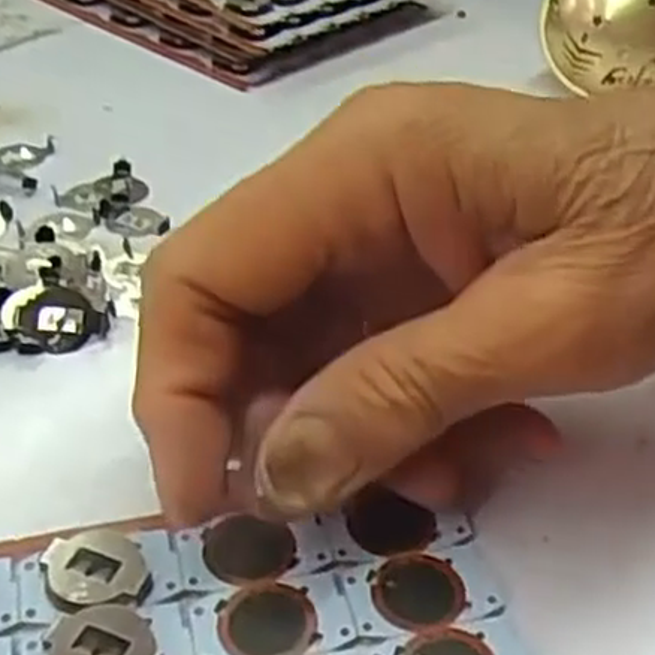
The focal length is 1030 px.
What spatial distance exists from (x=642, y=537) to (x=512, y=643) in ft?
0.143

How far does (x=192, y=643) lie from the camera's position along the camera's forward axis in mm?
197

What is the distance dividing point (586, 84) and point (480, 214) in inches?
8.41

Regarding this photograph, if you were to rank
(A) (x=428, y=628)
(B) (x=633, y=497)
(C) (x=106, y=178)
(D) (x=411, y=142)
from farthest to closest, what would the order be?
(C) (x=106, y=178) → (B) (x=633, y=497) → (A) (x=428, y=628) → (D) (x=411, y=142)

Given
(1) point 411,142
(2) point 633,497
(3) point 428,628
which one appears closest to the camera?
(1) point 411,142

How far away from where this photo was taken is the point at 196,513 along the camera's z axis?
196 mm

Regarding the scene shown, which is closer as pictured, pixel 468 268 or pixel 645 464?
pixel 468 268

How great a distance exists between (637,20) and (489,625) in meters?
0.237

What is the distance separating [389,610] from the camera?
0.203 m

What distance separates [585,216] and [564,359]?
0.084ft

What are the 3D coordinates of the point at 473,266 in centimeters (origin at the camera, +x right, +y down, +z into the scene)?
(2.7, -1.1, 19.0)

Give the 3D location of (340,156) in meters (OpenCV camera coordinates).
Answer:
(0.002, -0.030, 0.182)

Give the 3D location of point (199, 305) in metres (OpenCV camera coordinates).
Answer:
(-0.023, -0.004, 0.191)

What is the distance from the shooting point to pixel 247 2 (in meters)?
0.384

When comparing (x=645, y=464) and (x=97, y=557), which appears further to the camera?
(x=645, y=464)

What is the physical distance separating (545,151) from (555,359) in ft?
0.120

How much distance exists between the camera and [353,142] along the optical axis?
0.182 m

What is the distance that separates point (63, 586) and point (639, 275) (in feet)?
0.399

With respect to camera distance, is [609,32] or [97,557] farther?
[609,32]

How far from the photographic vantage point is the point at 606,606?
8.17 inches

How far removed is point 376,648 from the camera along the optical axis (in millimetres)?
196

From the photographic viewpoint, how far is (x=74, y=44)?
41.3 centimetres

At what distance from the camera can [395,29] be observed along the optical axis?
43.5 centimetres
